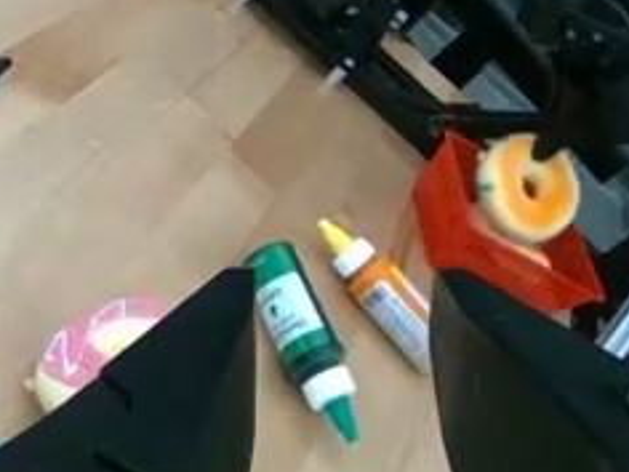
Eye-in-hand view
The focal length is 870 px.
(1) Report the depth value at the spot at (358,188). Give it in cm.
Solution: 68.1
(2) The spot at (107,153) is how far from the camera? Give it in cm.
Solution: 51.3
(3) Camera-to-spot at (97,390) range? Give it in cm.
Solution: 7.2
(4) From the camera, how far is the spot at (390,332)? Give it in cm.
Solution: 58.0
